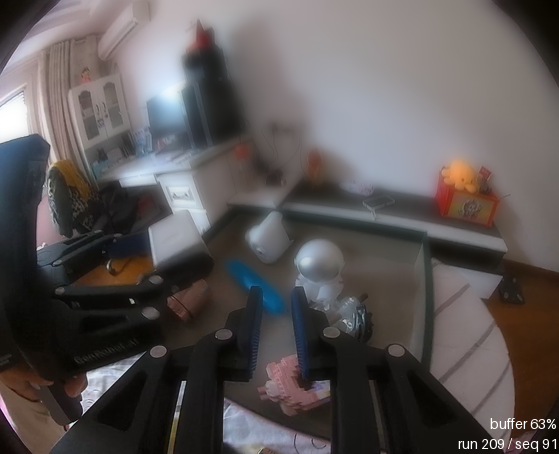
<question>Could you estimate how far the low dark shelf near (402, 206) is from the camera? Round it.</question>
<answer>roughly 89 cm</answer>
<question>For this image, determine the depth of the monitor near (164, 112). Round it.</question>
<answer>roughly 116 cm</answer>
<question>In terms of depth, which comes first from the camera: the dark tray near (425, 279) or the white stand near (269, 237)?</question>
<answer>the dark tray</answer>
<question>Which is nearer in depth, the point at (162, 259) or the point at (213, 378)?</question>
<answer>the point at (213, 378)</answer>
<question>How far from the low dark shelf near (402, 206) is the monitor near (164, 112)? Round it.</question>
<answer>roughly 157 cm</answer>
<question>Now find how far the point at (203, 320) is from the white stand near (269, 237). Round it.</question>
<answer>roughly 13 cm</answer>
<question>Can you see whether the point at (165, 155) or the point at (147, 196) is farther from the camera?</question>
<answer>the point at (147, 196)</answer>
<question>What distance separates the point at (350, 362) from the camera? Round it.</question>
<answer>roughly 6 cm</answer>
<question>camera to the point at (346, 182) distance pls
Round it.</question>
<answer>roughly 113 cm</answer>
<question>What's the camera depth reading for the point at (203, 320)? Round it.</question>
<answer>roughly 21 cm</answer>
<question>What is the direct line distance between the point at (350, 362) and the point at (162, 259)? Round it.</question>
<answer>roughly 12 cm</answer>
